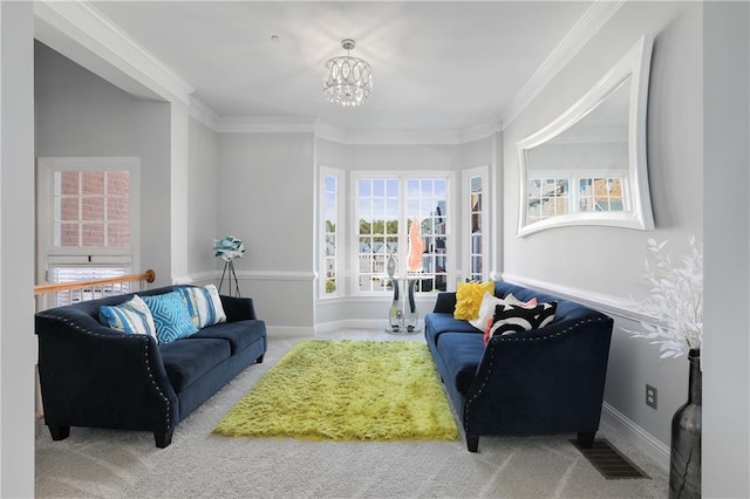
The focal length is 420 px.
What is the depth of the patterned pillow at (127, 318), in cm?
279.7
